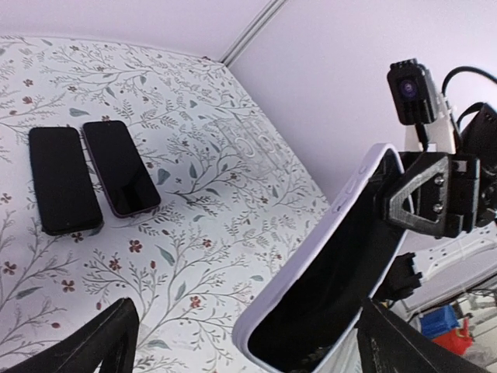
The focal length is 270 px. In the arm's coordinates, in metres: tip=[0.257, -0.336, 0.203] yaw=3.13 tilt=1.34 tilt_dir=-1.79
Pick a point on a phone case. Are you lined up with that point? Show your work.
Phone case: at (272, 294)
Where the gripper would land if lowered vertically: (112, 351)
Gap right in the picture ~ 0.014 m
Gap up in the picture ~ 0.013 m
Picture right, in the arm's axes = (cos(yaw), sin(yaw)) = (cos(3.13), sin(3.13)) = (-1.000, 0.012)
Picture up, in the arm's axes = (-sin(yaw), cos(yaw)) = (-0.012, -1.000)
Move = gap right * picture right + gap up * picture up = 0.014 * (-1.000, 0.012) + 0.013 * (-0.012, -1.000) = (-0.014, -0.013) m
Goal = tip + move = (0.257, -0.336) + (-0.014, -0.013) = (0.243, -0.349) m
Length of the move = sqrt((-0.014)**2 + (-0.013)**2) = 0.019 m
Lined up (within 0.02 m)? 0.019 < 0.02, so yes
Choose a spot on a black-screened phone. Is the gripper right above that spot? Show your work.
Black-screened phone: at (303, 328)
Where the gripper would land if lowered vertically: (112, 351)
Gap right in the picture ~ 0.047 m
Gap up in the picture ~ 0.005 m
Picture right, in the arm's axes = (cos(yaw), sin(yaw)) = (cos(3.13), sin(3.13)) = (-1.000, 0.012)
Picture up, in the arm's axes = (-sin(yaw), cos(yaw)) = (-0.012, -1.000)
Move = gap right * picture right + gap up * picture up = 0.047 * (-1.000, 0.012) + 0.005 * (-0.012, -1.000) = (-0.047, -0.004) m
Goal = tip + move = (0.257, -0.336) + (-0.047, -0.004) = (0.210, -0.340) m
Length of the move = sqrt((-0.047)**2 + (-0.004)**2) = 0.047 m
Lined up (within 0.02 m)? 0.047 >= 0.02, so no
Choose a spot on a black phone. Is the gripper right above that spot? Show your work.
Black phone: at (132, 193)
Where the gripper would land if lowered vertically: (112, 351)
Gap right in the picture ~ -0.030 m (measured parallel to the ground, though from here the point appears right of the landing spot)
Gap up in the picture ~ 0.182 m
Picture right, in the arm's axes = (cos(yaw), sin(yaw)) = (cos(3.13), sin(3.13)) = (-1.000, 0.012)
Picture up, in the arm's axes = (-sin(yaw), cos(yaw)) = (-0.012, -1.000)
Move = gap right * picture right + gap up * picture up = -0.030 * (-1.000, 0.012) + 0.182 * (-0.012, -1.000) = (0.028, -0.182) m
Goal = tip + move = (0.257, -0.336) + (0.028, -0.182) = (0.285, -0.518) m
Length of the move = sqrt(0.028**2 + (-0.182)**2) = 0.184 m
Lined up (within 0.02 m)? 0.184 >= 0.02, so no
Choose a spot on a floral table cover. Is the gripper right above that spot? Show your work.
Floral table cover: at (192, 260)
Where the gripper would land if lowered vertically: (112, 351)
Gap right in the picture ~ 0.071 m
Gap up in the picture ~ 0.135 m
Picture right, in the arm's axes = (cos(yaw), sin(yaw)) = (cos(3.13), sin(3.13)) = (-1.000, 0.012)
Picture up, in the arm's axes = (-sin(yaw), cos(yaw)) = (-0.012, -1.000)
Move = gap right * picture right + gap up * picture up = 0.071 * (-1.000, 0.012) + 0.135 * (-0.012, -1.000) = (-0.073, -0.134) m
Goal = tip + move = (0.257, -0.336) + (-0.073, -0.134) = (0.184, -0.470) m
Length of the move = sqrt((-0.073)**2 + (-0.134)**2) = 0.153 m
Lined up (within 0.02 m)? 0.153 >= 0.02, so no
